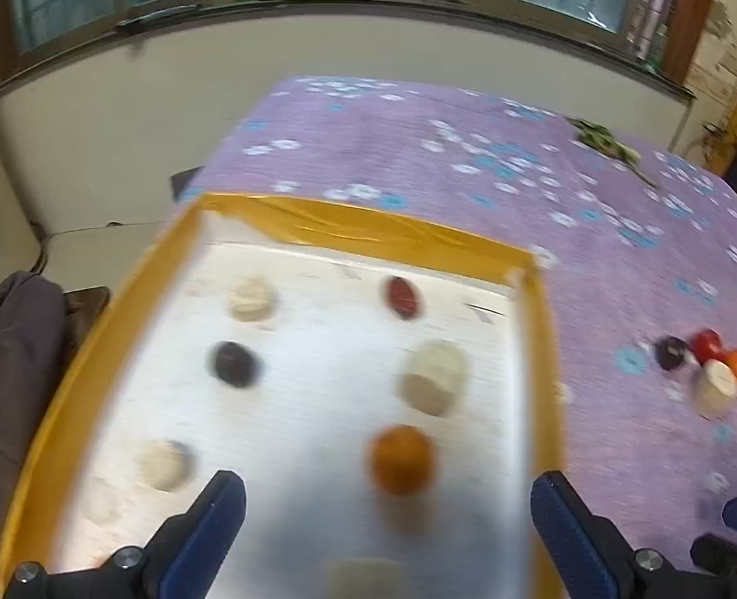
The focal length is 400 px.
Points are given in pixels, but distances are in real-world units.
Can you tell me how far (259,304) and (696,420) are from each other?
1.004 feet

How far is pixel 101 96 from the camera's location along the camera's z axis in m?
1.058

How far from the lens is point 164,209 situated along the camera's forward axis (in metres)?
1.459

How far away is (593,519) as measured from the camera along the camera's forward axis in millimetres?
73

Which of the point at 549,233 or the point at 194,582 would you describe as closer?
the point at 194,582

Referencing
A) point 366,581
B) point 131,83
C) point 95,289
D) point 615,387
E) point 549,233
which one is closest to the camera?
point 366,581

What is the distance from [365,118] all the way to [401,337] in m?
0.314

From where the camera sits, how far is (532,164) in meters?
0.424

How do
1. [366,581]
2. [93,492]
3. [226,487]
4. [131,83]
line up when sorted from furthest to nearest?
1. [131,83]
2. [93,492]
3. [366,581]
4. [226,487]

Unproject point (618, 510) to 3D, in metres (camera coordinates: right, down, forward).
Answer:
(0.137, 0.110, 0.164)

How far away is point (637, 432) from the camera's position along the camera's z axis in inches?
7.78

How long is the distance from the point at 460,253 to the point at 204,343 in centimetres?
16.6

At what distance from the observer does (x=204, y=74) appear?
1071mm

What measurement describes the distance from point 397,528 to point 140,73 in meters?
1.468

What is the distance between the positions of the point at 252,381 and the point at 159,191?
149.4cm

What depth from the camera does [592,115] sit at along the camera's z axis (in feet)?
3.647

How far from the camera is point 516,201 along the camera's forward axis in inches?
14.04

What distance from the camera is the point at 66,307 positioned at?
57.1cm

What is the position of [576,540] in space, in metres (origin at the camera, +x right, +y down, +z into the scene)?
(0.048, 0.054, 0.070)

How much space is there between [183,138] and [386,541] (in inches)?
57.00

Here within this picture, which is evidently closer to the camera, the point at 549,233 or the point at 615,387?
the point at 615,387

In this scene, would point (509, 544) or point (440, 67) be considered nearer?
point (509, 544)

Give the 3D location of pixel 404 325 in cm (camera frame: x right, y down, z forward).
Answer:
(2.1, 1.5, 23.8)
